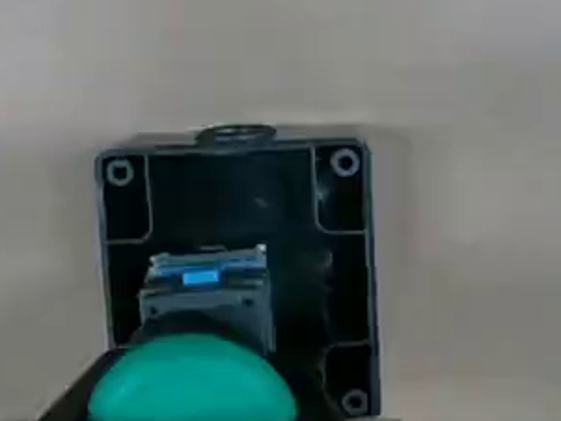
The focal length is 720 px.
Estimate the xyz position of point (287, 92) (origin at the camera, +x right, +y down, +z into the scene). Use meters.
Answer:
(0.002, -0.035, 0.211)

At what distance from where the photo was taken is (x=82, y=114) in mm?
214

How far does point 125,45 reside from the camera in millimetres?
209

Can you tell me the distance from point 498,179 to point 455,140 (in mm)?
17

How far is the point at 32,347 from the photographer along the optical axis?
0.758ft

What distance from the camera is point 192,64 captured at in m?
0.210

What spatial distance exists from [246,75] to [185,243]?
5.4 centimetres

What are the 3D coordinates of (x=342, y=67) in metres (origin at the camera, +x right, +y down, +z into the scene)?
(0.018, -0.042, 0.209)

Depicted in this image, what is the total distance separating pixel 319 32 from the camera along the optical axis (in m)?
0.207

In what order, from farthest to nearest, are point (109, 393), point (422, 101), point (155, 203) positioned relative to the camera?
point (422, 101), point (155, 203), point (109, 393)

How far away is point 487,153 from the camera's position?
0.213 m

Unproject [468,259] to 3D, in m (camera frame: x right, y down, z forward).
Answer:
(0.056, 0.014, 0.220)

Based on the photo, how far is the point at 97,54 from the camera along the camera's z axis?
210mm

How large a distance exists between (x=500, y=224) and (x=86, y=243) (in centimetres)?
12.5

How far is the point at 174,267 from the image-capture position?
0.177 m

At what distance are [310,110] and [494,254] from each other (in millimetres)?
69

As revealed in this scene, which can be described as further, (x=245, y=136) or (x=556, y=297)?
(x=556, y=297)

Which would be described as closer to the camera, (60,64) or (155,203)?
(155,203)

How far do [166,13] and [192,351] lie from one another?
0.369 feet

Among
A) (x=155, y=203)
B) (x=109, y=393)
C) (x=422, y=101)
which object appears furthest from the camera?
(x=422, y=101)

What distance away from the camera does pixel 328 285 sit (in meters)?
0.192

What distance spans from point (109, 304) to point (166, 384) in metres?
0.070
